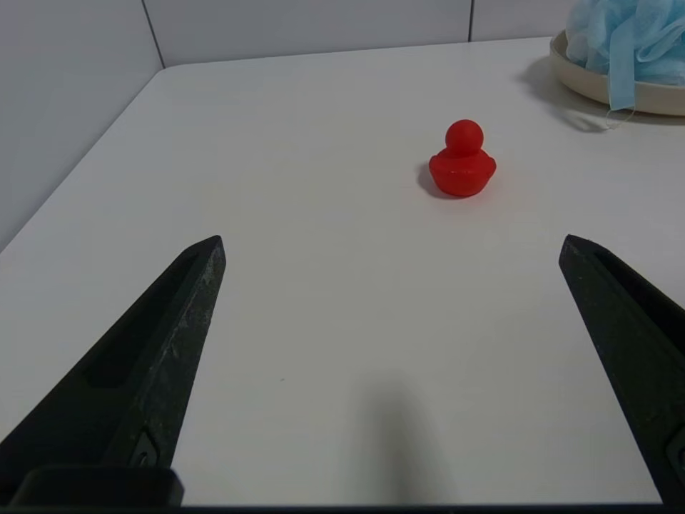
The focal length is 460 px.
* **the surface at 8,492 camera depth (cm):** 6.5
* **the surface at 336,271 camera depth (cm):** 29.9
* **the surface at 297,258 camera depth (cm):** 31.0
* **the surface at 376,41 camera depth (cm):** 61.1
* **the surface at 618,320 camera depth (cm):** 9.9
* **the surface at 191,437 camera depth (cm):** 22.4
